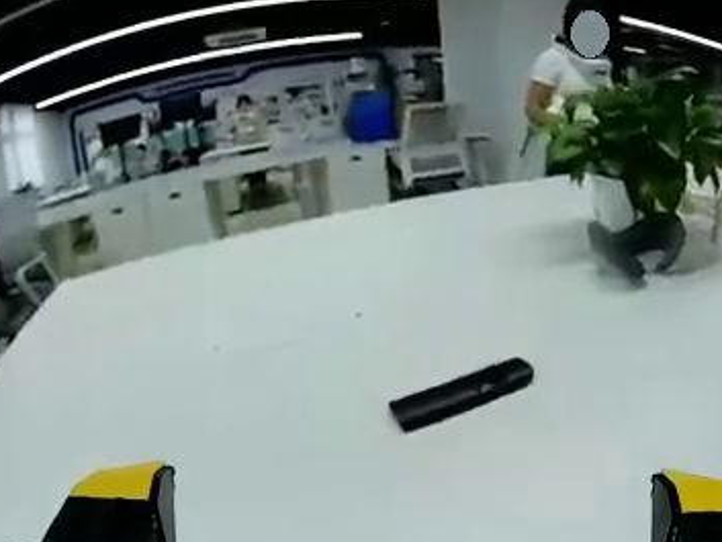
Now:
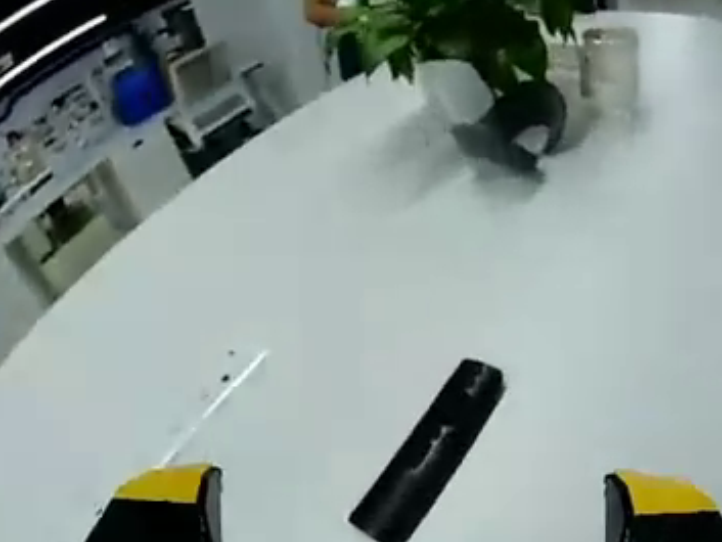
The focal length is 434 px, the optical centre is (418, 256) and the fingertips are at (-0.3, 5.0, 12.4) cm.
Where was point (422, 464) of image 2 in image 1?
[455, 398]
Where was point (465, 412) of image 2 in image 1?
[499, 381]
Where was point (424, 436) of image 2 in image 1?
[465, 384]
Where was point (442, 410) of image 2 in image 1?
[487, 375]
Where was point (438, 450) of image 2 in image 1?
[472, 396]
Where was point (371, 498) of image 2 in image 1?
[408, 400]
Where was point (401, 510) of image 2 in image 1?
[426, 415]
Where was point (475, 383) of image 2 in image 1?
[518, 373]
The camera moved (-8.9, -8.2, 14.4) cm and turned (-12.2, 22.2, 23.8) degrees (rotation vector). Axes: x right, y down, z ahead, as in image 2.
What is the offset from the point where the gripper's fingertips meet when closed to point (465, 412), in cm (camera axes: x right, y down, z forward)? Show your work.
Same point in image 1: (499, 381)
Lens distortion: small
Corrected for the turn = (499, 381) rotated by (12.2, -22.2, -23.8) degrees = (356, 279)
Parallax in y = 279 − 412 = -133 px
Pixels from centre = 279 − 256 = 23 px
Depth = (focal length × move down − pixels from centre × move ahead) ÷ parallax = (434 × (-8.2) − 23 × 14.4) ÷ (-133) = (-3558.8 − 331.2) ÷ (-133) = -3890 ÷ (-133) = 29.2 cm
Right of the camera ≈ 3.3 cm
Down from the camera ≈ 11.0 cm
Offset = (right, down, depth) − fingertips = (3.3, 11.0, 29.2) − (-0.3, 5.0, 12.4) = (3.6, 6.0, 16.8) cm
Is that point where the fingertips would close? no
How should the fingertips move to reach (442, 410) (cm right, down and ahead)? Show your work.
Same point in image 1: (487, 375)
Lens distortion: small
Corrected for the turn = (487, 375) rotated by (12.2, -22.2, -23.8) degrees = (344, 279)
Parallax in y = 279 − 410 = -131 px
Pixels from centre = 279 − 256 = 23 px
Depth = (focal length × move down − pixels from centre × move ahead) ÷ parallax = (434 × (-8.2) − 23 × 14.4) ÷ (-131) = (-3558.8 − 331.2) ÷ (-131) = -3890 ÷ (-131) = 29.7 cm
Right of the camera ≈ 1.7 cm
Down from the camera ≈ 11.0 cm
Offset = (right, down, depth) − fingertips = (1.7, 11.0, 29.7) − (-0.3, 5.0, 12.4) = (2.0, 6.0, 17.3) cm
Is that point where the fingertips would close? no
